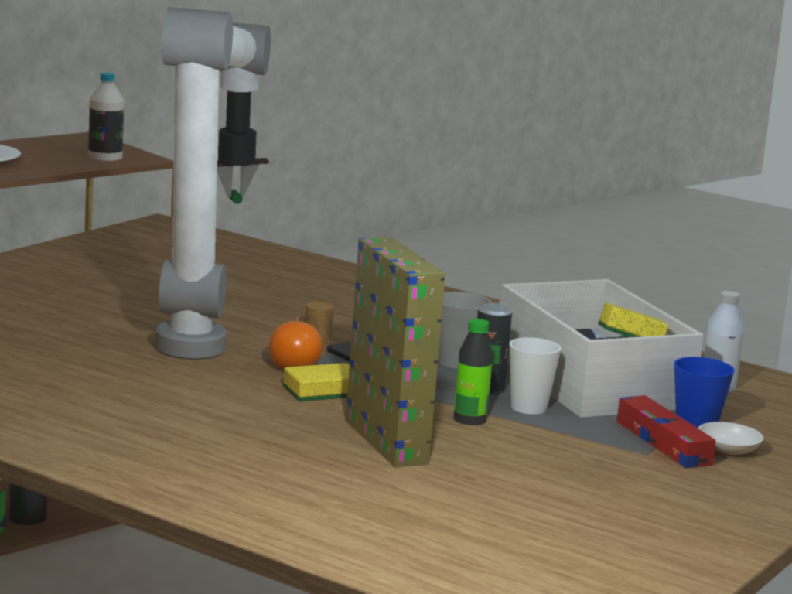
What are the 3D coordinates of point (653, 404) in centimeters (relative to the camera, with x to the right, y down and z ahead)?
(38.2, 16.0, 272.3)

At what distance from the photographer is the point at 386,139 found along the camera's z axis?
6289 mm

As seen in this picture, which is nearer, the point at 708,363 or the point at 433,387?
the point at 433,387

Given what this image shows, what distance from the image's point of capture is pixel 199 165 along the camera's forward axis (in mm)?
2786

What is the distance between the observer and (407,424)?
250.6 cm

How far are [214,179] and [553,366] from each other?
23.34 inches

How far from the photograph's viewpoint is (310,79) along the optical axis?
598.3 cm

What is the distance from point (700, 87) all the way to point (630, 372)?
4.820 meters

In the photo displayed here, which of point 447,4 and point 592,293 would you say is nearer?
point 592,293

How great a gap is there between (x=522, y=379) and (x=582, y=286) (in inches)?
13.97

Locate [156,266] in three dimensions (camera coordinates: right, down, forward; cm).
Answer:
(-44.1, -5.6, 337.4)

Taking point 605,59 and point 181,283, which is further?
point 605,59

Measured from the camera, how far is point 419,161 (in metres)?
6.427

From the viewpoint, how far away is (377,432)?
2569 millimetres

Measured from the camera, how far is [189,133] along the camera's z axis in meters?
2.764

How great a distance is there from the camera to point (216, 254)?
137.18 inches

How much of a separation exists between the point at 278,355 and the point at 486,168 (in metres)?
3.911
